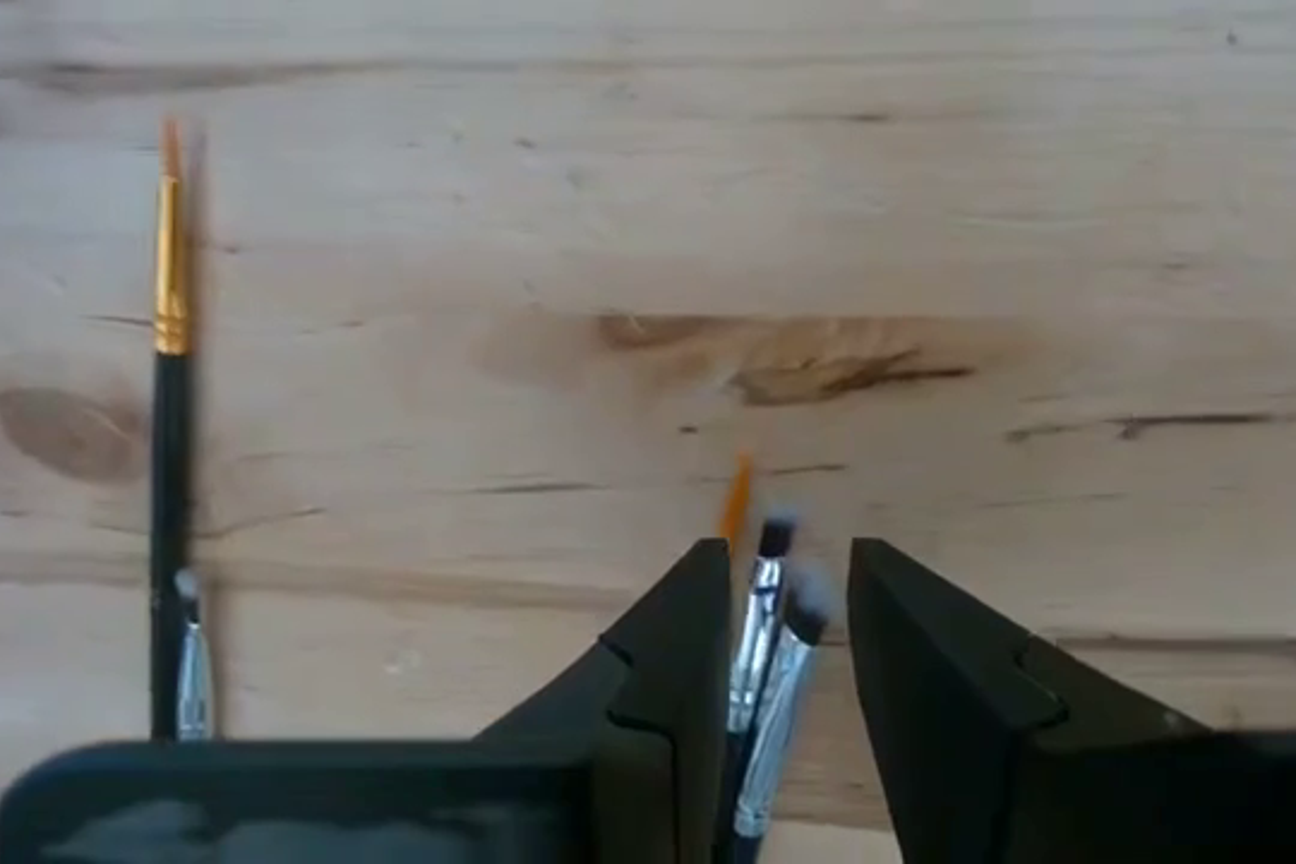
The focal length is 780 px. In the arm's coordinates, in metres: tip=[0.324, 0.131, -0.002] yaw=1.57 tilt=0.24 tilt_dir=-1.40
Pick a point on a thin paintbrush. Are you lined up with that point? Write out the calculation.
Thin paintbrush: pixel (174, 375)
Spot straight below the gripper: (805, 549)
Error right in the picture ~ -0.101 m
Error up in the picture ~ 0.019 m
Picture right, in the arm's axes = (cos(yaw), sin(yaw)) = (cos(1.57), sin(1.57)) = (0.001, 1.000)
Picture up, in the arm's axes = (-sin(yaw), cos(yaw)) = (-1.000, 0.001)
Move = error right * picture right + error up * picture up = -0.101 * (0.001, 1.000) + 0.019 * (-1.000, 0.001) = (-0.019, -0.101) m
New position = tip + move = (0.324, 0.131) + (-0.019, -0.101) = (0.305, 0.030) m
Length of the move = sqrt((-0.019)**2 + (-0.101)**2) = 0.103 m
Lined up (within 0.02 m)? 0.103 >= 0.02, so no
